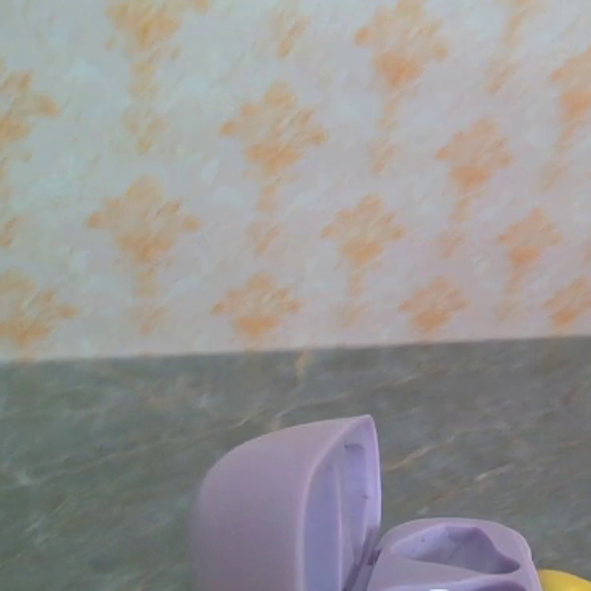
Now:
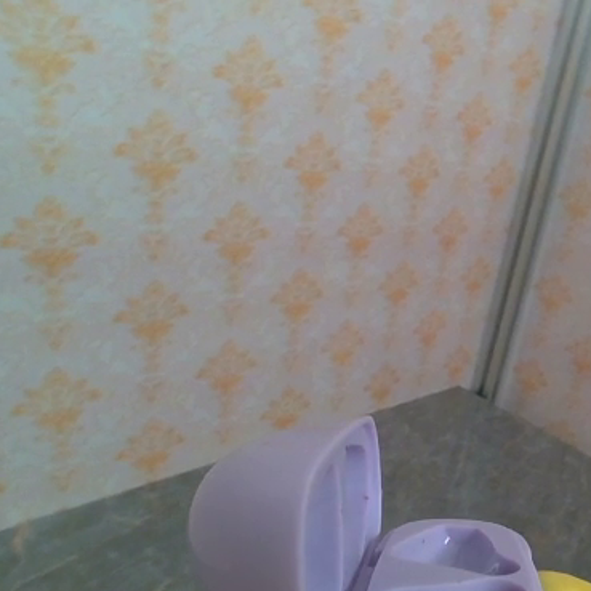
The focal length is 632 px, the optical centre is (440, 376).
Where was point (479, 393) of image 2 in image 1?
out of view
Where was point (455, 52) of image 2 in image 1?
out of view
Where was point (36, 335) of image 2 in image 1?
[362, 153]
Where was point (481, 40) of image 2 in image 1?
out of view
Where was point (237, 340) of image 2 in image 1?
[547, 210]
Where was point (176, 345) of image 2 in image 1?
[487, 199]
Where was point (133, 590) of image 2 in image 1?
[397, 445]
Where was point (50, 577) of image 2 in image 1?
[324, 407]
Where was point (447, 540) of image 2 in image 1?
moved
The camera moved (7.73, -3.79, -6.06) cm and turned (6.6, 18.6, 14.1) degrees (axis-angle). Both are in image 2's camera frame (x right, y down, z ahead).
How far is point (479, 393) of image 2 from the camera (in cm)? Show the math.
In image 1: out of view, so can't triangulate
Depth by eye: about 91.4 cm
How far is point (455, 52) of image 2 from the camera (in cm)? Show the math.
In image 1: out of view, so can't triangulate
Depth by eye: about 63.1 cm
